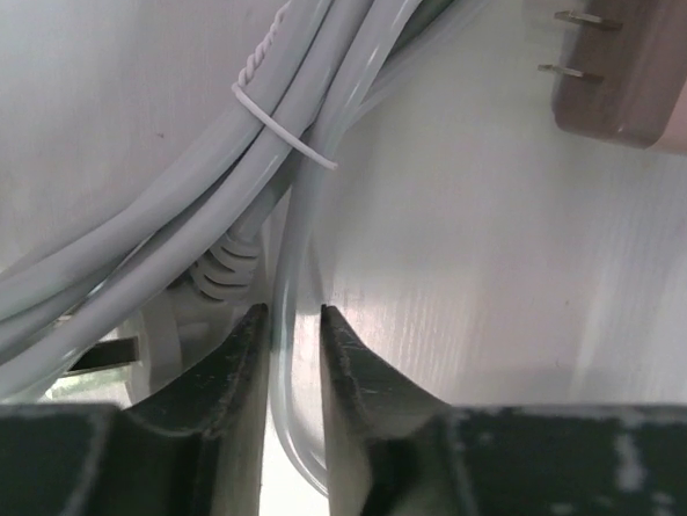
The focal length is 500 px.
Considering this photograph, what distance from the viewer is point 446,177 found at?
0.151 metres

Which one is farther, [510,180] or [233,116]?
[510,180]

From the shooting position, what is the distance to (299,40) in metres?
0.105

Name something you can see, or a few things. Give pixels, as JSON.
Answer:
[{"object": "grey bundled cable", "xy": [177, 225]}]

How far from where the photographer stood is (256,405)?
0.118 meters

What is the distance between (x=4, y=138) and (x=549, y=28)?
5.85 inches

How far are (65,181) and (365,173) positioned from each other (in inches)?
3.23

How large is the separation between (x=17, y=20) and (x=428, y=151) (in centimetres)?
11.0

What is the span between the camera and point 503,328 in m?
0.176

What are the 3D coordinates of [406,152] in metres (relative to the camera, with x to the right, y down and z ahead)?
(0.018, -0.030, 0.145)

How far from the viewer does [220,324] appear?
0.138 metres

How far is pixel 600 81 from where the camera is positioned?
0.448 feet

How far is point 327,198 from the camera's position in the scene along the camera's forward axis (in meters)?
0.144

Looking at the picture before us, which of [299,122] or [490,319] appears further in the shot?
[490,319]

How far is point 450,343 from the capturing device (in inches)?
6.79

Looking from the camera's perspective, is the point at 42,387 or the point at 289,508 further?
the point at 289,508

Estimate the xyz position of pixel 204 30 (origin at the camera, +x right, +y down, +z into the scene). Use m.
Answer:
(-0.035, -0.057, 0.121)

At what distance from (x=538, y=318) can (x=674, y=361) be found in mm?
65
